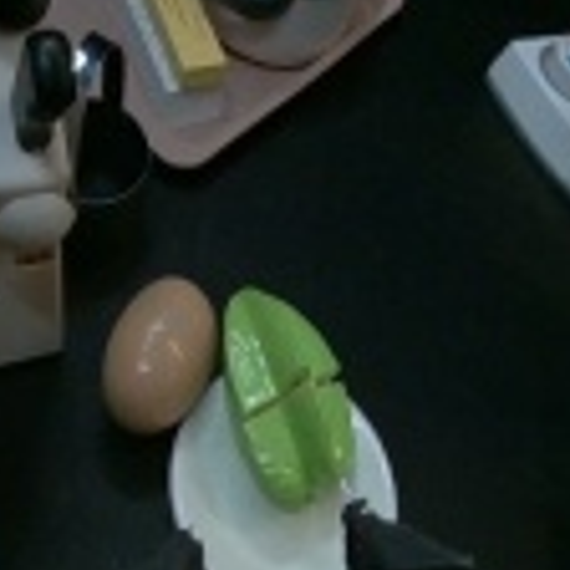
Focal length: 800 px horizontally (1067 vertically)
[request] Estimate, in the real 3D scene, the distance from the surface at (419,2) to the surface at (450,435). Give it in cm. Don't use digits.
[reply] Twenty-eight centimetres
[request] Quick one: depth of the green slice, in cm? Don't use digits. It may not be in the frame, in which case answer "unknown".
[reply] Thirty-five centimetres
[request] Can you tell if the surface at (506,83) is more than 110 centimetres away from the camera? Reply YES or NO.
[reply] NO
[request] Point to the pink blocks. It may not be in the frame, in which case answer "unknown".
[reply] unknown
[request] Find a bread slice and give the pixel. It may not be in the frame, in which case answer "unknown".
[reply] unknown
